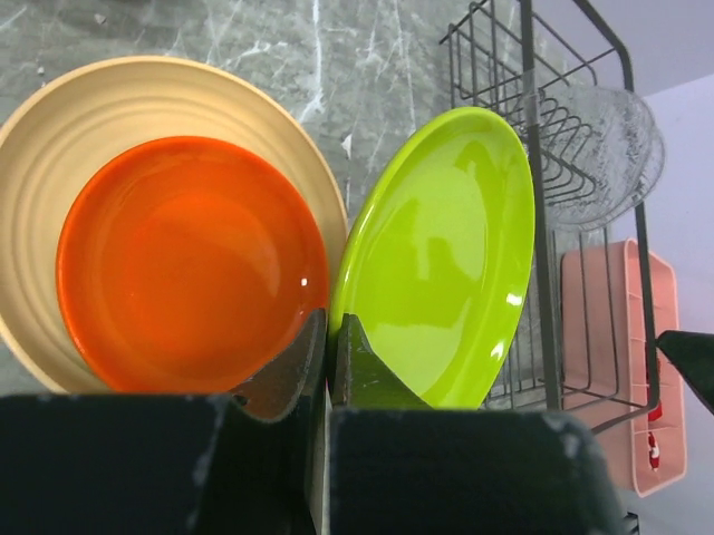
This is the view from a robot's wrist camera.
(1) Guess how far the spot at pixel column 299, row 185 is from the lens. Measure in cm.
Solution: 29.4
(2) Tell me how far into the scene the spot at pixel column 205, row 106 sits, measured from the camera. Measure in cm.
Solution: 25.5
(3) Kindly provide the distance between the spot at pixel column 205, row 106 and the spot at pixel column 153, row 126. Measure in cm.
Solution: 3.3
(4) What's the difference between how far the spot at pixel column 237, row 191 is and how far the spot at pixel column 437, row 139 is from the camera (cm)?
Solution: 9.1
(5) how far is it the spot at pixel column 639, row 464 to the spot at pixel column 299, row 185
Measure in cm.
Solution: 57.3
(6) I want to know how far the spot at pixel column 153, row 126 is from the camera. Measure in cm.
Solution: 24.1
